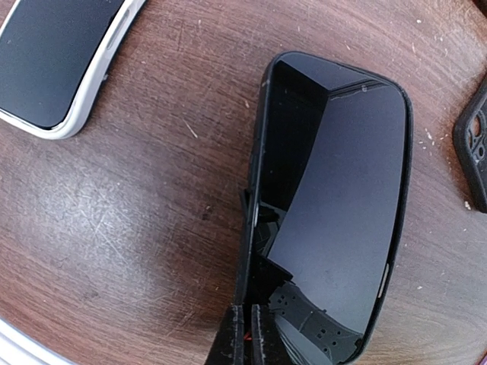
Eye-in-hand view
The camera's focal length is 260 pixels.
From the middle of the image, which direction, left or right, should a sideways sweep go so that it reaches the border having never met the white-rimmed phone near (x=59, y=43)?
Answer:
Right
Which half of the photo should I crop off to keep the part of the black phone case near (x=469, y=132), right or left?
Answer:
Left
